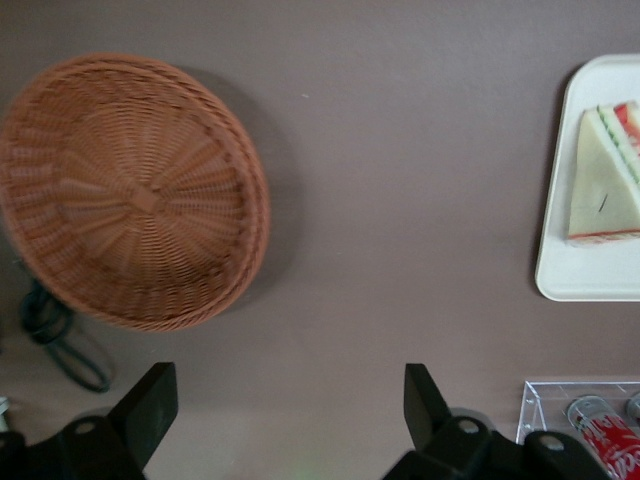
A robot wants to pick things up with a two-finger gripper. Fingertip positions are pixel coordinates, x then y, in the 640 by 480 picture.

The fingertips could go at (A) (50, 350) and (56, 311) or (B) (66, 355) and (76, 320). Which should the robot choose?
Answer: A

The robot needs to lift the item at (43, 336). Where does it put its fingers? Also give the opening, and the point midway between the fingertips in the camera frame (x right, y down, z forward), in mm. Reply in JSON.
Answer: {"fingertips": [[45, 348], [52, 311]], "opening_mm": 61, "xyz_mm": [-358, 111, 504]}

